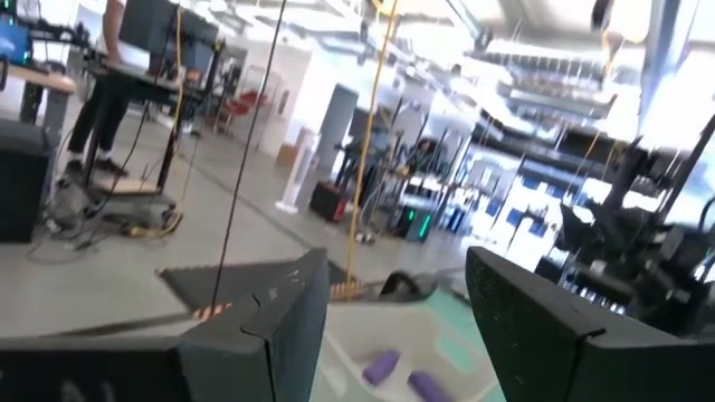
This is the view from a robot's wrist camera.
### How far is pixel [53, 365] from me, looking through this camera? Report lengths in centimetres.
3.5

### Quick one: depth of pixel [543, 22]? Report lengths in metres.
3.522

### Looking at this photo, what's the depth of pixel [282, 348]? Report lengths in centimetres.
6.8

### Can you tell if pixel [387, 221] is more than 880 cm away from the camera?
No.

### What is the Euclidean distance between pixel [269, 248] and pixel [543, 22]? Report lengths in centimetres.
336.0

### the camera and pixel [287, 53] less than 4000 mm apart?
No.

